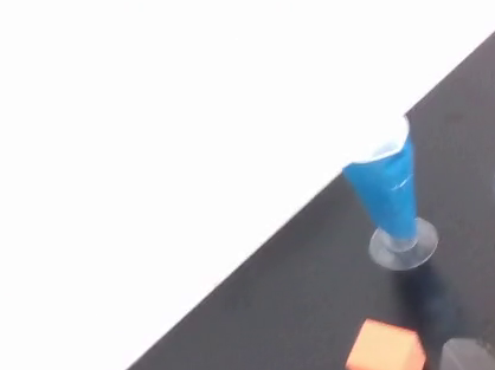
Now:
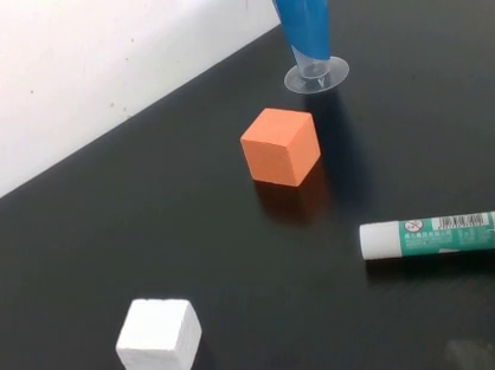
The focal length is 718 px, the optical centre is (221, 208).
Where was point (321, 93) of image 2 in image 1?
[412, 269]
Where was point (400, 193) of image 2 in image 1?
out of view
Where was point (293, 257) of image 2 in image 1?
out of view
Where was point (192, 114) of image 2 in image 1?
[280, 284]
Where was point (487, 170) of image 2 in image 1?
out of view
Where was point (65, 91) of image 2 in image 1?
[158, 283]
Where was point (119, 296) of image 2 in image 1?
out of view
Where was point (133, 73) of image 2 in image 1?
[218, 248]
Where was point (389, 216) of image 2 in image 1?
out of view
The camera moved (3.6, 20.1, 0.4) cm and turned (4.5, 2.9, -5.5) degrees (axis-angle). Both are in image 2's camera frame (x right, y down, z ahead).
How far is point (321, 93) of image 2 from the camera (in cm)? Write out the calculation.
Match in image 1: (412, 269)
Lens distortion: small
Corrected for the turn = (412, 269) rotated by (-4.5, -2.9, 5.5) degrees = (366, 342)
Disparity in y = 342 − 93 = 249 px
Pixels from centre = 342 − 208 = 134 px
Depth = (focal length × move down − pixels from centre × move ahead) / disparity = (718 × 20.1 − 134 × 0.4) / 249 = (14431.8 − 53.6) / 249 = 14378.2 / 249 = 57.7 cm
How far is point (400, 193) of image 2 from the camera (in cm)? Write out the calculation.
Match in image 1: out of view, so can't triangulate
Estimated depth ≈ 45.9 cm
